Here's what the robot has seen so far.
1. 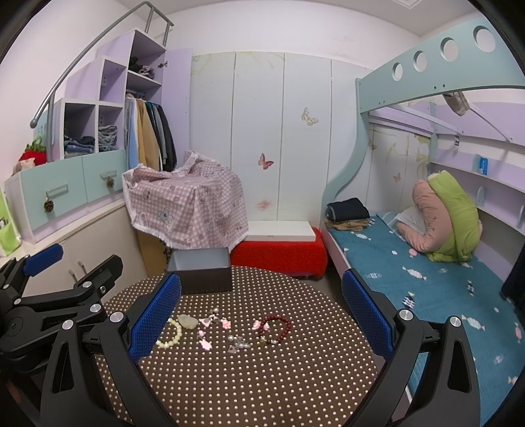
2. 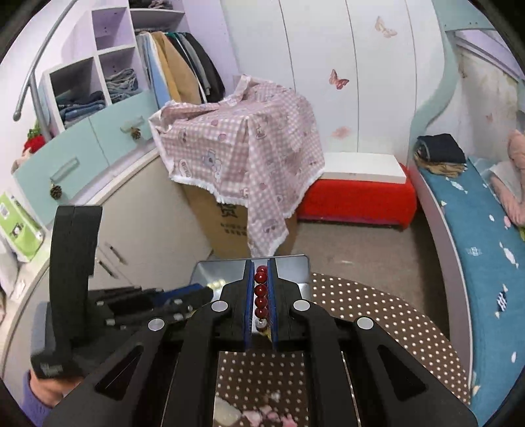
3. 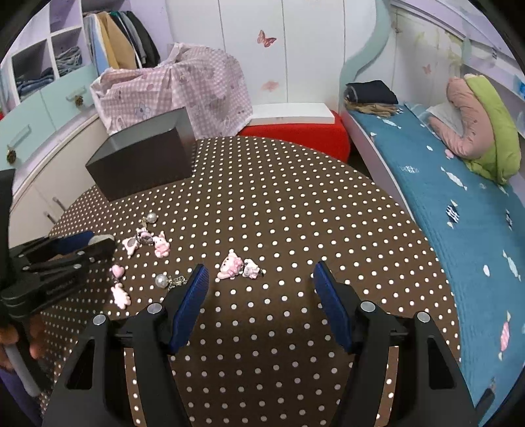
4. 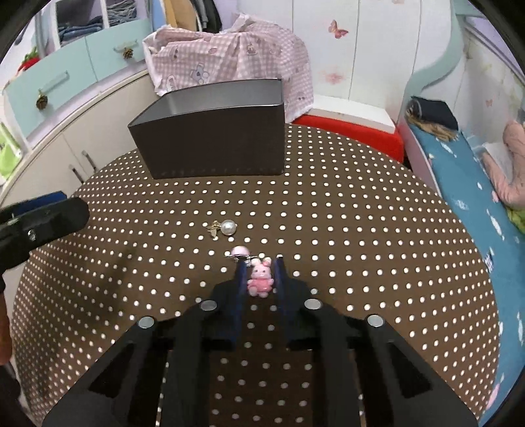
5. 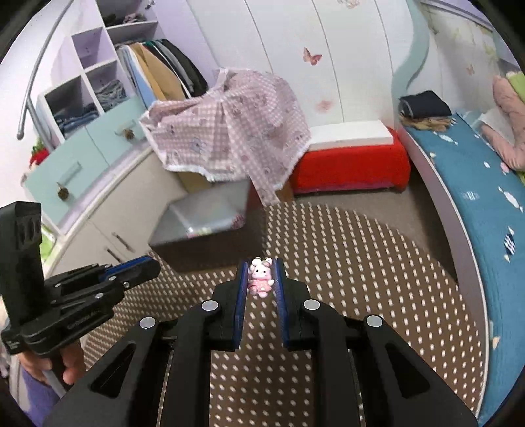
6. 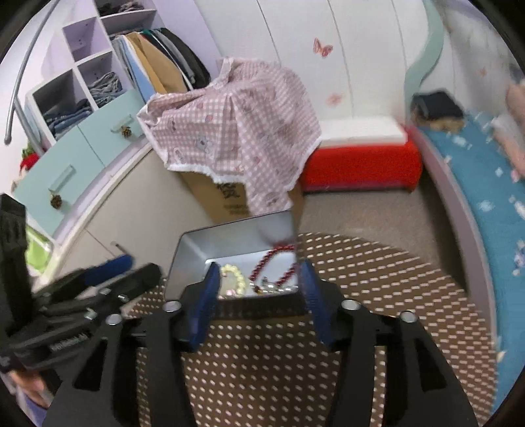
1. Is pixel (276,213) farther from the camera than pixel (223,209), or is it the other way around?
Pixel (223,209).
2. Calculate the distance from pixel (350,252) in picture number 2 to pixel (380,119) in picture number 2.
86.7 cm.
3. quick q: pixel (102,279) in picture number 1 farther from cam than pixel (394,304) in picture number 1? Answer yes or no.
No.
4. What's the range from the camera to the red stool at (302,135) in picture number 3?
112.2 cm.
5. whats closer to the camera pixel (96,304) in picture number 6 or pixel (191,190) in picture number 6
Pixel (96,304) in picture number 6.
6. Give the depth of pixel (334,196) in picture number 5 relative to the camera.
128.1 cm.
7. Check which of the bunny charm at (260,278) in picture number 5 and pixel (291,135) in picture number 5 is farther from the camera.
Pixel (291,135) in picture number 5.
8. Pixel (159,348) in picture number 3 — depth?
5.2 cm.
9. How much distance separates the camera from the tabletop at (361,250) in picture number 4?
13.2 cm.
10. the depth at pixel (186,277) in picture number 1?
40.8 cm.
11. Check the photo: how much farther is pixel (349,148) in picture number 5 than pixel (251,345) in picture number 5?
85.3 cm.
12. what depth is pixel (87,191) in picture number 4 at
20.4 cm.
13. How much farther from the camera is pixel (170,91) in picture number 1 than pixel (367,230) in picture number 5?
109.7 cm.
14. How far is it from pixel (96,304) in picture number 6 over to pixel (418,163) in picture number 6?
132.1 cm.
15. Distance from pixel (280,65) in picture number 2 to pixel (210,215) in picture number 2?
101.5 cm.
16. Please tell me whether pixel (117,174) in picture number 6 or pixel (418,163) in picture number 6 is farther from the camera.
Pixel (418,163) in picture number 6.
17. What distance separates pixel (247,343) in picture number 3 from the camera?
11.5 cm.
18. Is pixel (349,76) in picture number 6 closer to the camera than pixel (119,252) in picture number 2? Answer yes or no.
No.
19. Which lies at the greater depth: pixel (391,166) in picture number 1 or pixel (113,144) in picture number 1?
Pixel (391,166) in picture number 1.
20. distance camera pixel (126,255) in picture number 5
71.4 cm.
